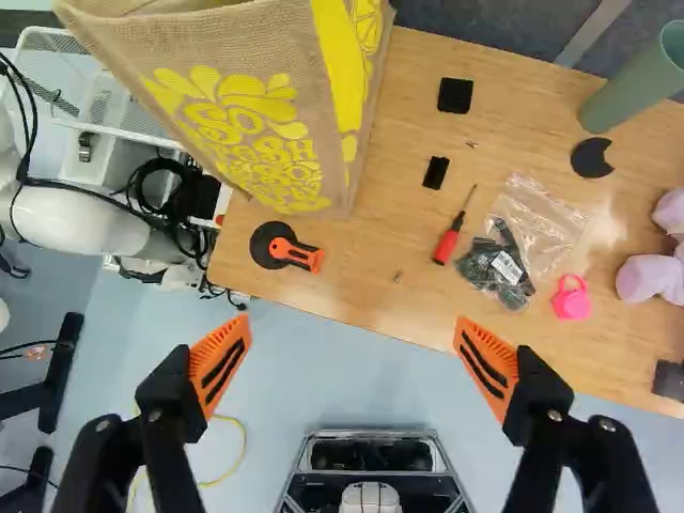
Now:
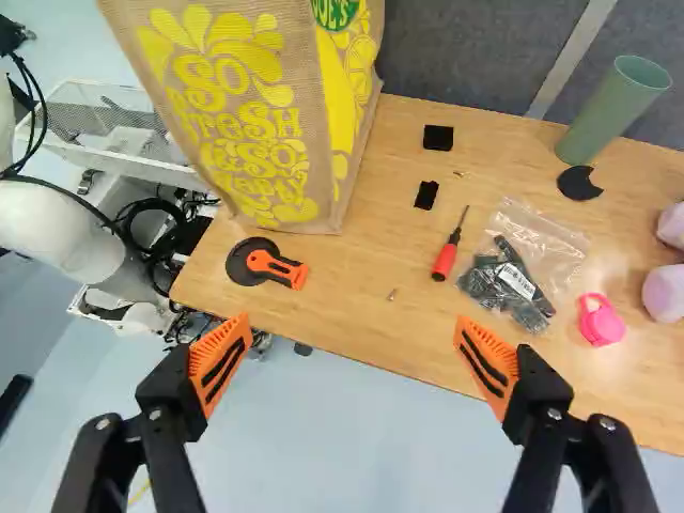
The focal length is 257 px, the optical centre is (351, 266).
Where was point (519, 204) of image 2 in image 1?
[527, 183]
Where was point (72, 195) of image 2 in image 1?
[95, 192]
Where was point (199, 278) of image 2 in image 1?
[229, 262]
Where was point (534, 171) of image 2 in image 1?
[551, 141]
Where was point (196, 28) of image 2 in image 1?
[205, 83]
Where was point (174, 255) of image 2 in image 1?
[190, 218]
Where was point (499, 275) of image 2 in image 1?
[492, 263]
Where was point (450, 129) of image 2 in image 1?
[469, 85]
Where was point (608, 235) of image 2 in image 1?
[605, 216]
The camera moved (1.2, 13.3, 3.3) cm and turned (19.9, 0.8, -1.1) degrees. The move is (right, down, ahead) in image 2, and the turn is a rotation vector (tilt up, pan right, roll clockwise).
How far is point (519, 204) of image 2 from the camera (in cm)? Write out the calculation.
Same point in image 1: (527, 183)
Lens distortion: small
With the camera's turn undone = (527, 183) rotated by (-19.9, -0.8, 1.1) degrees = (515, 278)
Disparity in y = 278 − 204 = 74 px
Pixels from centre = 278 − 266 = 12 px
Depth = (focal length × move down − pixels from centre × move ahead) ÷ disparity = (257 × 13.3 − 12 × 3.3) ÷ 74 = (3418.1 − 39.6) ÷ 74 = 3378.5 ÷ 74 = 45.7 cm
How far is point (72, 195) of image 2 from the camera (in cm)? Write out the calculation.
Same point in image 1: (95, 192)
Lens distortion: too large to triangulate
Depth ≈ 39.2 cm
